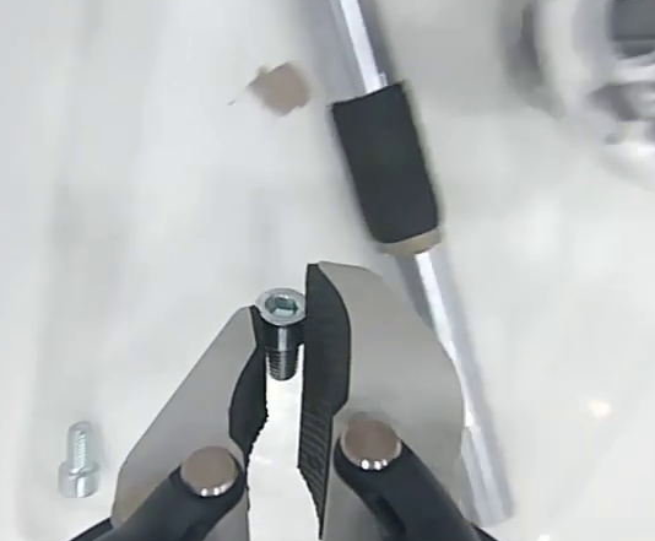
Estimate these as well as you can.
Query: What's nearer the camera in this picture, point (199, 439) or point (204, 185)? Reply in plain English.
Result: Of point (199, 439) and point (204, 185), the camera is closer to point (199, 439).
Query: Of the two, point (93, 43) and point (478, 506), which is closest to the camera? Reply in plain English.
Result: The nearer to the camera, of point (93, 43) and point (478, 506), is point (93, 43).
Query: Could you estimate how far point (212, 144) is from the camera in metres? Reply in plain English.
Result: Looking through the camera, point (212, 144) is about 0.152 metres away.
